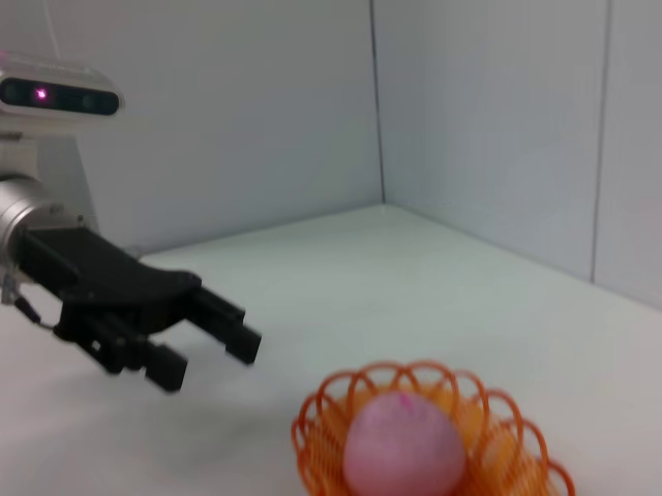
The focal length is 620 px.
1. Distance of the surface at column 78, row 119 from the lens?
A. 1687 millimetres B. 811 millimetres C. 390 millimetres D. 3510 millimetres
C
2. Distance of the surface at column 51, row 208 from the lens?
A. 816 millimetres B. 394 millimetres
B
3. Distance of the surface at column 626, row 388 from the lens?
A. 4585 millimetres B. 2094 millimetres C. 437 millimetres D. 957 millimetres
C
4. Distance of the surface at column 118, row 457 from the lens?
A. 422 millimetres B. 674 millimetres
A
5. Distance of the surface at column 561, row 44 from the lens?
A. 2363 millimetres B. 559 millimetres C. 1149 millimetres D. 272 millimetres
B
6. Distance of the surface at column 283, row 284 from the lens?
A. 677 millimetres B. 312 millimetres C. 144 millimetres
A
